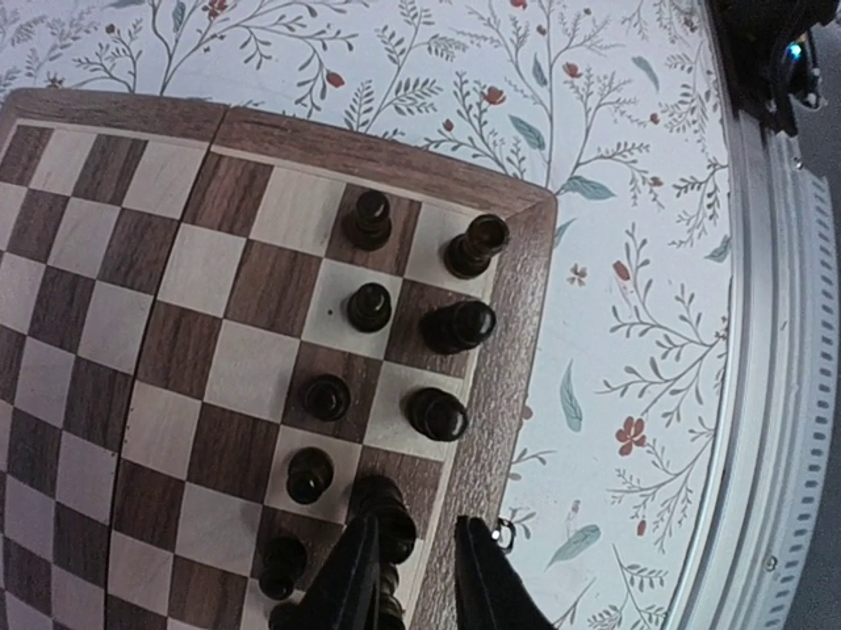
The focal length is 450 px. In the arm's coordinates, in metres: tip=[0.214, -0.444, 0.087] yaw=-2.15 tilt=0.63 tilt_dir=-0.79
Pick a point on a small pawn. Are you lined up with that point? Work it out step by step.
Small pawn: at (468, 255)
Where the gripper would land if it went straight down: (395, 484)
Error right in the picture: about 0.023 m
Error up in the picture: about 0.078 m
Picture right, in the arm's axes = (cos(yaw), sin(yaw)) = (cos(-2.15), sin(-2.15)) = (-0.547, -0.837)
Picture up, in the arm's axes = (-sin(yaw), cos(yaw)) = (0.837, -0.547)
Move = error right * picture right + error up * picture up = 0.023 * (-0.547, -0.837) + 0.078 * (0.837, -0.547) = (0.053, -0.062) m
Goal = tip + move = (0.214, -0.444) + (0.053, -0.062) = (0.267, -0.506) m
Length of the move = sqrt(0.053^2 + (-0.062)^2) = 0.082 m
Lined up (within 0.02 m)? 0.082 >= 0.02, so no
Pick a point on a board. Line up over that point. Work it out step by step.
Board: at (181, 269)
Where the gripper would land if it went straight down: (395, 484)
Error right in the picture: about -0.079 m
Error up in the picture: about 0.076 m
Picture right, in the arm's axes = (cos(yaw), sin(yaw)) = (cos(-2.15), sin(-2.15)) = (-0.547, -0.837)
Picture up, in the arm's axes = (-sin(yaw), cos(yaw)) = (0.837, -0.547)
Move = error right * picture right + error up * picture up = -0.079 * (-0.547, -0.837) + 0.076 * (0.837, -0.547) = (0.107, 0.025) m
Goal = tip + move = (0.214, -0.444) + (0.107, 0.025) = (0.321, -0.419) m
Length of the move = sqrt(0.107^2 + 0.025^2) = 0.110 m
Lined up before moving (within 0.02 m)? 0.110 >= 0.02, so no
